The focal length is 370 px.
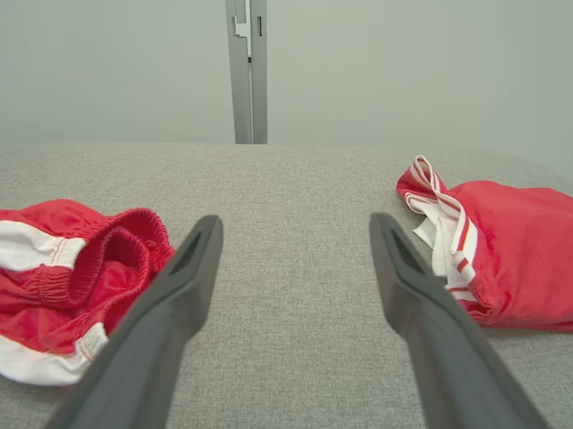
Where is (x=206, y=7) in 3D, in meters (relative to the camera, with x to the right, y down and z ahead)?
(-0.139, -0.360, 0.612)

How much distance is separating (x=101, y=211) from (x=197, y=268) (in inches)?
11.42

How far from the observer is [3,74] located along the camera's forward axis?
664mm

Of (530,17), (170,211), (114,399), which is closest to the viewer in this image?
(114,399)

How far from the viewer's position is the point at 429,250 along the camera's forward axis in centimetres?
30.7

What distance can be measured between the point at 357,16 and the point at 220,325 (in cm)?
57.7

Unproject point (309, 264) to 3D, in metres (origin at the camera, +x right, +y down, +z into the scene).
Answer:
(0.018, 0.039, 0.292)

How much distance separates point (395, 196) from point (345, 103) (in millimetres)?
373

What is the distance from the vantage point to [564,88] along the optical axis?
0.675 meters

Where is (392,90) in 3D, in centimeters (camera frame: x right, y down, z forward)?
(19.9, -23.4, 68.1)

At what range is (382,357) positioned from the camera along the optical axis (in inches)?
9.09

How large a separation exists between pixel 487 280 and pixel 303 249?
134mm

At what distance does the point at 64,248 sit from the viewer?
0.736 feet

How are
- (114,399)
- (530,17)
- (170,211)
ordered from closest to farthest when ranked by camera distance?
(114,399) → (170,211) → (530,17)

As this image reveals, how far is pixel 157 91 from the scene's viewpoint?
691 millimetres

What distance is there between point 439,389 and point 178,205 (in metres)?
0.314

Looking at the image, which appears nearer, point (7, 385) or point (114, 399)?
point (114, 399)

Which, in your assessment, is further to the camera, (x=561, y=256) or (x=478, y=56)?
(x=478, y=56)

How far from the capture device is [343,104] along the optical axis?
2.299ft

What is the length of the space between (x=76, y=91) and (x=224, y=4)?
33.2 cm

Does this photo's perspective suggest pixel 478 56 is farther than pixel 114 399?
Yes

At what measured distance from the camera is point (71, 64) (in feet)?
2.158

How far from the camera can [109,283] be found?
0.800ft
